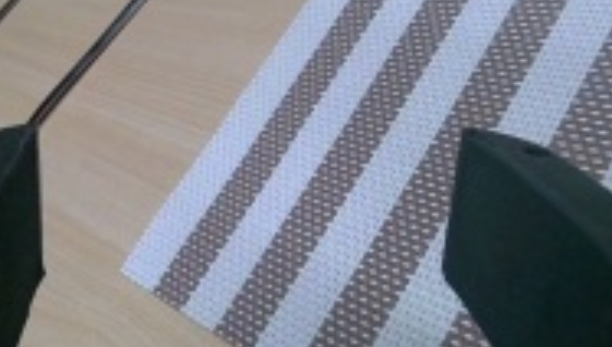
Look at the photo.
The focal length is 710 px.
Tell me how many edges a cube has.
A cube has twelve edges.
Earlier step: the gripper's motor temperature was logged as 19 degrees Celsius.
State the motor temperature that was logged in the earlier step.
The logged motor temperature was 19 degrees Celsius.
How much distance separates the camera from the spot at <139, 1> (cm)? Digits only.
25.2
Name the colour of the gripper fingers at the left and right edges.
Very dark green or black
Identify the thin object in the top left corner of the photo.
It is a thin, dark, rod-like object with a shiny streak along it.
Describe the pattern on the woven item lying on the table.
It has alternating wide stripes of white and brown, with small light flecks in the brown ones.
